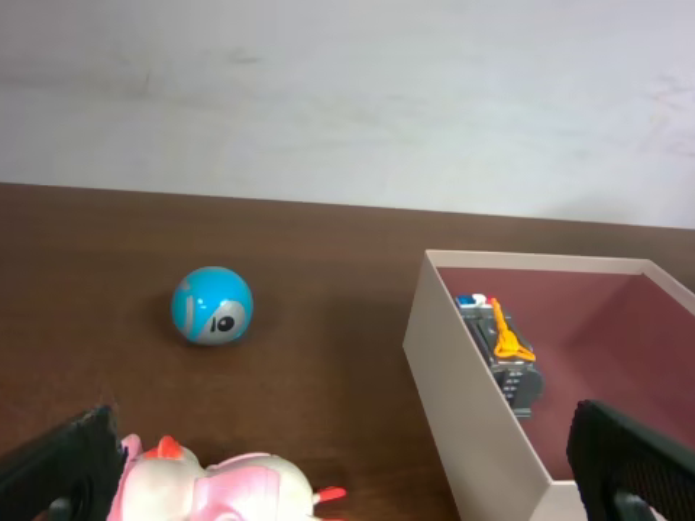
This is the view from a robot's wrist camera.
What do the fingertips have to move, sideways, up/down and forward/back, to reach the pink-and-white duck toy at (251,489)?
It needs 44 millimetres left, 112 millimetres down and 73 millimetres forward.
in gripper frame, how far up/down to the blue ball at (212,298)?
The up/down move of the end effector in its own frame that lines it up with the blue ball at (212,298) is 97 millimetres down.
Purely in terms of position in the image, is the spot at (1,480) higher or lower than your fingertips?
The spot at (1,480) is lower in the image.
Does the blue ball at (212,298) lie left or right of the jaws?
The blue ball at (212,298)? left.
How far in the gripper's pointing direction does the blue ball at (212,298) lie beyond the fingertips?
I'd say 216 millimetres.
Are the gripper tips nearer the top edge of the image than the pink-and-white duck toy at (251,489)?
Yes.
